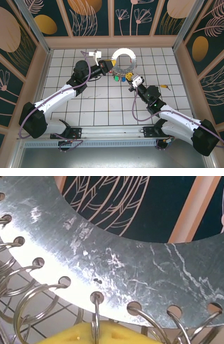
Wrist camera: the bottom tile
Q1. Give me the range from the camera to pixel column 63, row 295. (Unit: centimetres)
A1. Roughly 8.6 cm.

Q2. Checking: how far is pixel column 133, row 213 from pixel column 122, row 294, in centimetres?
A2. That's roughly 55.9 cm.

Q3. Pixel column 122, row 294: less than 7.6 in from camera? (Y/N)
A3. Y.

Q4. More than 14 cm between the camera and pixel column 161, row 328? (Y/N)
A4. N.

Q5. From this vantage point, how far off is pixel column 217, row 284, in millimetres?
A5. Depth: 84 mm.

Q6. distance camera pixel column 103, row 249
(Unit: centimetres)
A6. 9.0 cm or so.

